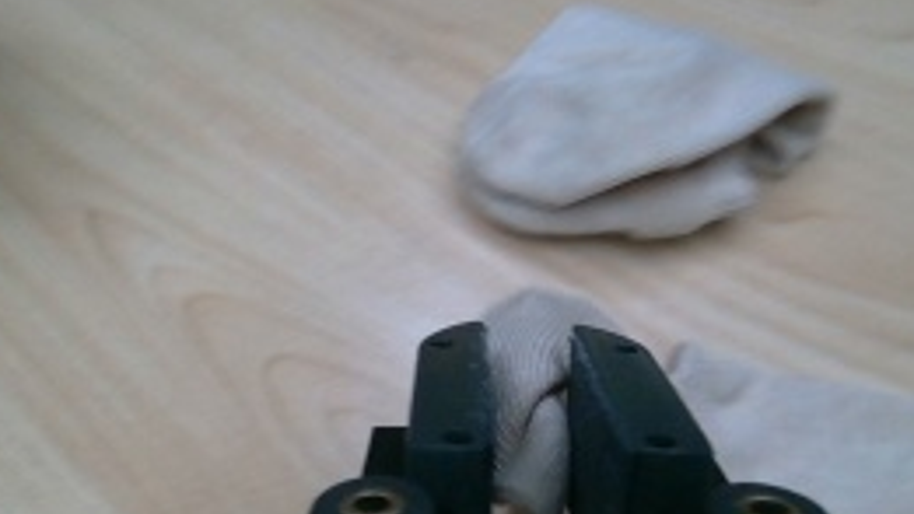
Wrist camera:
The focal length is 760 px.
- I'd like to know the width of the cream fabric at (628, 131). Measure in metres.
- Approximately 0.083 metres.
